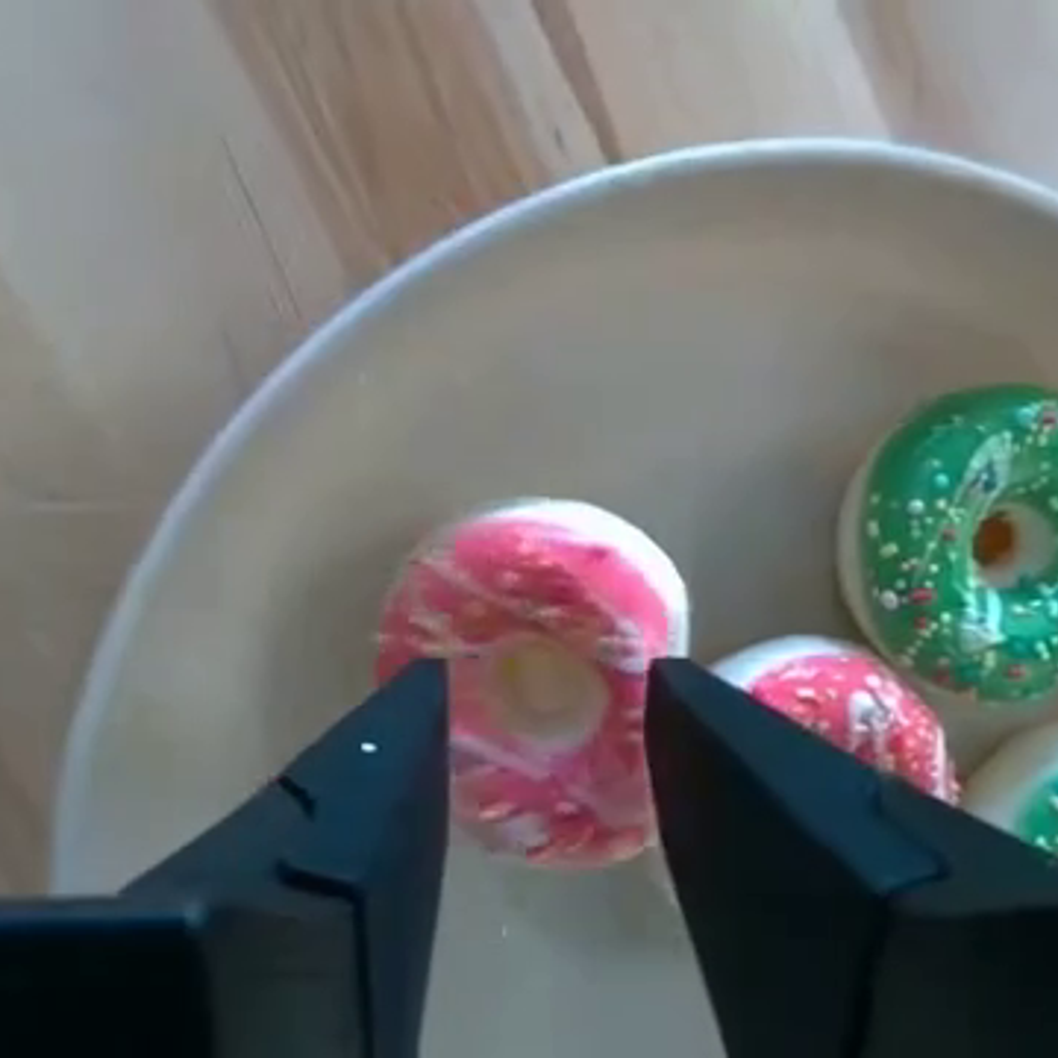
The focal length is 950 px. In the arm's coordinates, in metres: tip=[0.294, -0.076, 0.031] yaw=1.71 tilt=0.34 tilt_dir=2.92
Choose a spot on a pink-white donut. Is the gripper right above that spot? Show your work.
Pink-white donut: pixel (527, 653)
Spot straight below the gripper: (537, 664)
Error right in the image ≈ -0.002 m
Error up in the image ≈ 0.002 m
Image right, in the arm's axes = (cos(yaw), sin(yaw)) = (cos(1.71), sin(1.71)) = (-0.139, 0.990)
Image up, in the arm's axes = (-sin(yaw), cos(yaw)) = (-0.990, -0.139)
Move = error right × image right + error up × image up = -0.002 × (-0.139, 0.990) + 0.002 × (-0.990, -0.139) = (-0.002, -0.002) m
Target = tip + move = (0.294, -0.076) + (-0.002, -0.002) = (0.292, -0.078) m
Distance to move = √((-0.002)² + (-0.002)²) = 0.003 m
Lined up (within 0.02 m)? 0.003 < 0.02, so yes
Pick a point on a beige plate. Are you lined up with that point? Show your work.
Beige plate: pixel (251, 589)
Spot straight below the gripper: (537, 664)
Error right in the image ≈ -0.038 m
Error up in the image ≈ 0.010 m
Image right, in the arm's axes = (cos(yaw), sin(yaw)) = (cos(1.71), sin(1.71)) = (-0.139, 0.990)
Image up, in the arm's axes = (-sin(yaw), cos(yaw)) = (-0.990, -0.139)
Move = error right × image right + error up × image up = -0.038 × (-0.139, 0.990) + 0.010 × (-0.990, -0.139) = (-0.005, -0.039) m
Target = tip + move = (0.294, -0.076) + (-0.005, -0.039) = (0.289, -0.115) m
Distance to move = √((-0.005)² + (-0.039)²) = 0.039 m
Lined up (within 0.02 m)? 0.039 ≥ 0.02, so no
